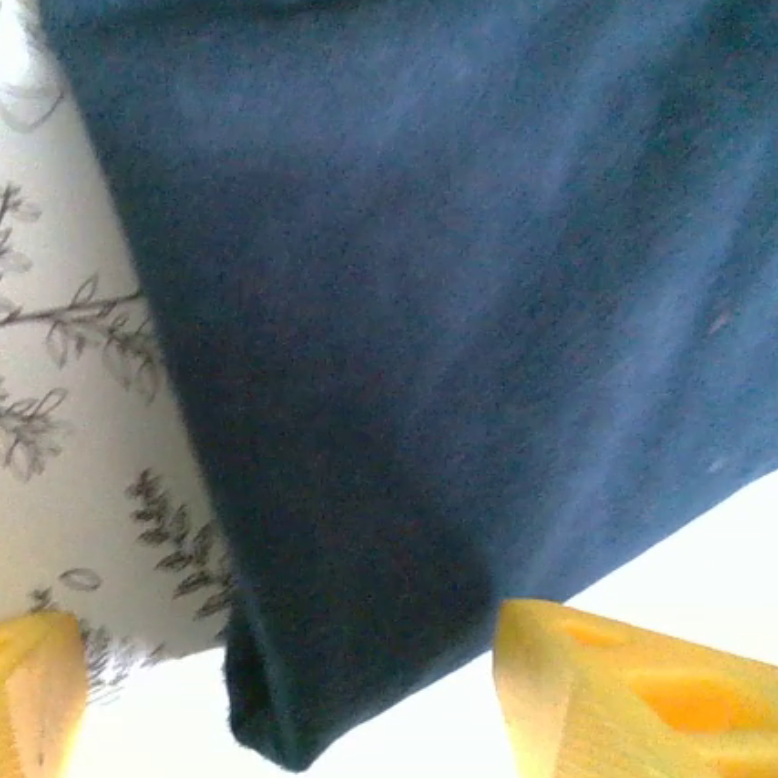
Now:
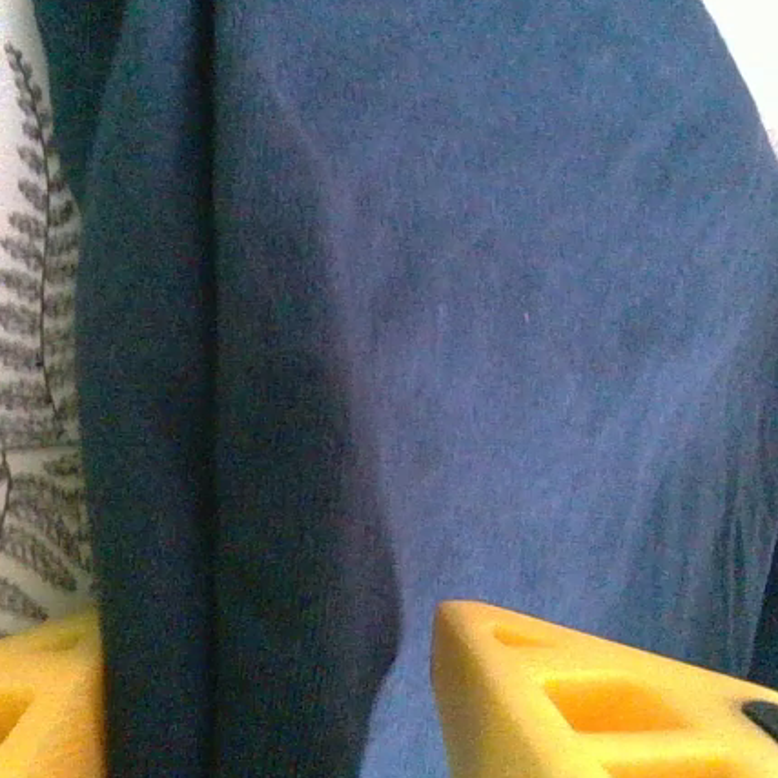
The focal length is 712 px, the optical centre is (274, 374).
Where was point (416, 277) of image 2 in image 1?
out of view
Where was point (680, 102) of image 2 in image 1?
out of view
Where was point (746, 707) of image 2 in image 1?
on the gripper
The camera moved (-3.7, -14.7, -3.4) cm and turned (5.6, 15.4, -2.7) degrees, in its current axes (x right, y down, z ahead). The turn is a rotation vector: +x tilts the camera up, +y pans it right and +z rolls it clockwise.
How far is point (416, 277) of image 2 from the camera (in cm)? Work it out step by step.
Match in image 1: out of view, so can't triangulate
Estimated depth ~ 13.4 cm
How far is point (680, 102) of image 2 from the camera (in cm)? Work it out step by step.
Match in image 1: out of view, so can't triangulate
Estimated depth ~ 21.2 cm
